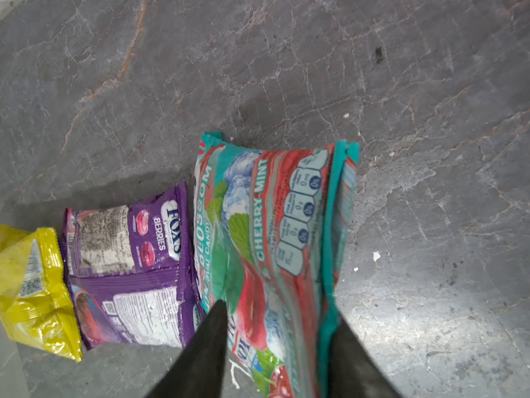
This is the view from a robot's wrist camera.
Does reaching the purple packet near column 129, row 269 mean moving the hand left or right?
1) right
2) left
2

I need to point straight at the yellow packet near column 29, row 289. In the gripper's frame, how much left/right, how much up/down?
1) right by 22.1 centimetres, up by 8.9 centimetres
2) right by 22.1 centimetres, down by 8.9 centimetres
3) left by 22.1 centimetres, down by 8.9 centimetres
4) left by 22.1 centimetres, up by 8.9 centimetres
3

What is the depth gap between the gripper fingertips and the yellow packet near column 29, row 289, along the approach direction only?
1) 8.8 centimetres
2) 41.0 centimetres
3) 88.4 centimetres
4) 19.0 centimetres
1

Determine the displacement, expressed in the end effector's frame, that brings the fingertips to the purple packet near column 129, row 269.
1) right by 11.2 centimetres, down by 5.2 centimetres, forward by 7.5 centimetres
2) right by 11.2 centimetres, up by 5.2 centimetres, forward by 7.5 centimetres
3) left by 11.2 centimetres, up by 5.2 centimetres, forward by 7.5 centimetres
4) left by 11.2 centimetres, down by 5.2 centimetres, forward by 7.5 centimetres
4

